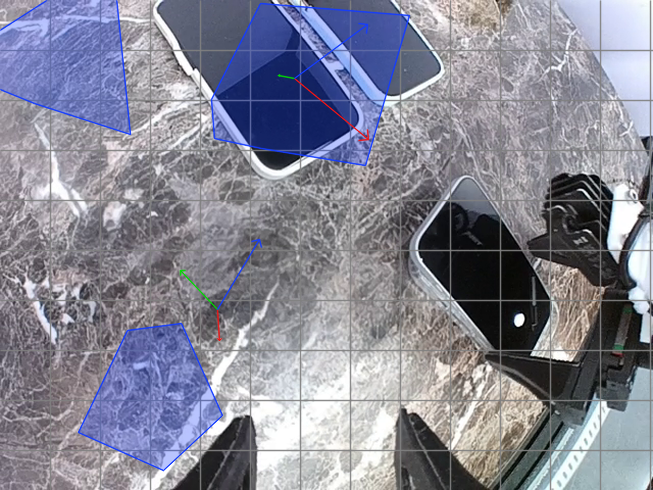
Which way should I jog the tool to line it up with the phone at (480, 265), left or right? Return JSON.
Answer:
{"answer": "right"}
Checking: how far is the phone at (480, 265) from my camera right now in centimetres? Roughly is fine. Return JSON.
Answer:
{"answer_cm": 21}
